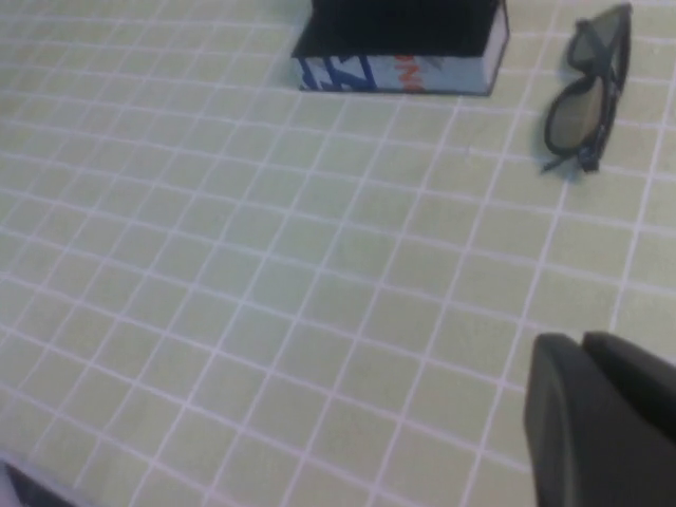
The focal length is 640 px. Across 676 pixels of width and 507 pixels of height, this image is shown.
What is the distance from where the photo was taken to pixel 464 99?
19.80 inches

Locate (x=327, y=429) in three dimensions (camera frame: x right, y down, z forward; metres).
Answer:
(-0.005, 0.101, 0.399)

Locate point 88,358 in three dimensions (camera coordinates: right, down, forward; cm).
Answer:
(-18.9, 7.0, 49.4)

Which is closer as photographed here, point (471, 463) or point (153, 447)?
point (471, 463)

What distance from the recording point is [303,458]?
0.394 metres

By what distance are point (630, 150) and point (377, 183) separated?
175 millimetres

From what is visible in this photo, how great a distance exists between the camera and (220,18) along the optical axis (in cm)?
67.6

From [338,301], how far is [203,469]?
141mm

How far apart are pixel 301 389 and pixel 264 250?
0.122 m

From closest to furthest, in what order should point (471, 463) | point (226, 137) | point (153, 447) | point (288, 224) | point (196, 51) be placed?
1. point (471, 463)
2. point (153, 447)
3. point (288, 224)
4. point (226, 137)
5. point (196, 51)

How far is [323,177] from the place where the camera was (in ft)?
1.675

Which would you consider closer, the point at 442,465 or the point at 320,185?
the point at 442,465

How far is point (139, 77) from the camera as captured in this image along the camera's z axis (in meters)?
0.669

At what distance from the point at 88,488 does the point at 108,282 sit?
168 mm

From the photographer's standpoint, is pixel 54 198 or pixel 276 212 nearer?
pixel 276 212

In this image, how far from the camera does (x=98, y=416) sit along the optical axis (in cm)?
46.2

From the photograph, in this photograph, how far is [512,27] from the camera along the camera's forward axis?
524mm

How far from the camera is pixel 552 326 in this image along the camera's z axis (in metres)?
0.387

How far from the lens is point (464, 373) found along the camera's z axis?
38.9cm

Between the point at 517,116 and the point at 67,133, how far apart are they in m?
0.449

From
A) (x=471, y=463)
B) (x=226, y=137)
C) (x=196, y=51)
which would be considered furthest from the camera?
(x=196, y=51)

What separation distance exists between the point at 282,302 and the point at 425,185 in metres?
0.136

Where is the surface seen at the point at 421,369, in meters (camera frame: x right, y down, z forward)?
(0.054, 0.064, 0.399)
